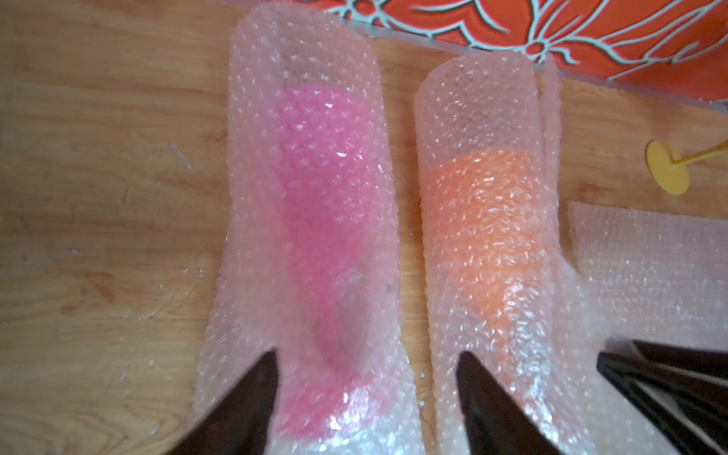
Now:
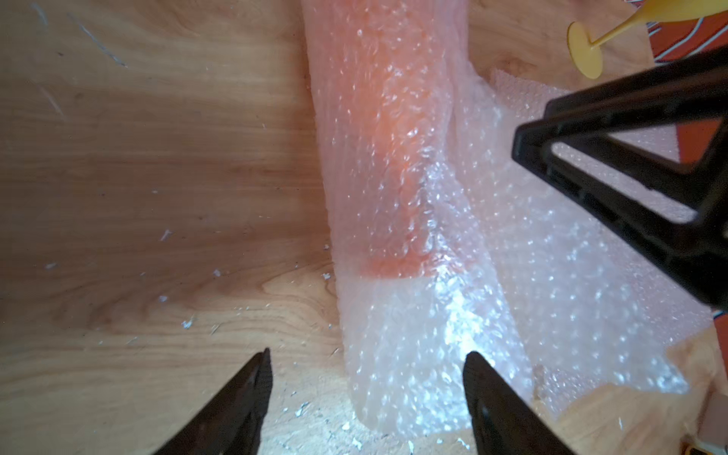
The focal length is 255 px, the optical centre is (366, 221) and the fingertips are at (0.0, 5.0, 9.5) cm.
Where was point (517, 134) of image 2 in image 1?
[601, 357]
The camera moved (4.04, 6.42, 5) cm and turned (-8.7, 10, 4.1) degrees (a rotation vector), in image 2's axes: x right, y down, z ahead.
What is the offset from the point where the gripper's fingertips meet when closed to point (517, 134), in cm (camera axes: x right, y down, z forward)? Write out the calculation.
Same point in image 1: (601, 357)
Lens distortion: small, but non-square pixels can throw off triangulation
Estimated depth ≈ 11.3 cm
Right of the camera ≈ 6.7 cm
Down from the camera ≈ -3.6 cm
Offset = (right, down, depth) - fingertips = (6.7, -3.6, 11.3) - (0.0, 5.0, 9.5) = (6.7, -8.6, 1.8) cm
Would the fingertips close on that exact spot? no
